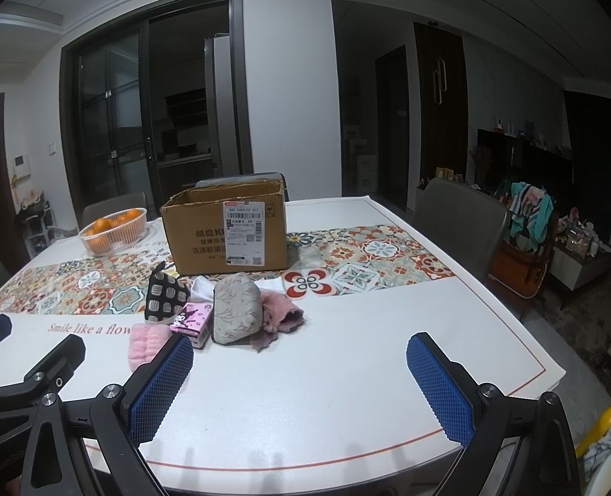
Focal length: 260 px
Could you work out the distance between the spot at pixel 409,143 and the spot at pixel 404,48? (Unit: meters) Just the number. 1.18
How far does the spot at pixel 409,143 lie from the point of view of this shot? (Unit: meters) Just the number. 2.67
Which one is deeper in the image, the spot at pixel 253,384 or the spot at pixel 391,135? spot at pixel 391,135
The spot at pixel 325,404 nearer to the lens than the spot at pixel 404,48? Yes.
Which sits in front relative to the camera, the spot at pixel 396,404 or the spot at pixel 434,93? spot at pixel 396,404
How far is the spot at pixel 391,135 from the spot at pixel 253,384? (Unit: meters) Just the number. 3.51
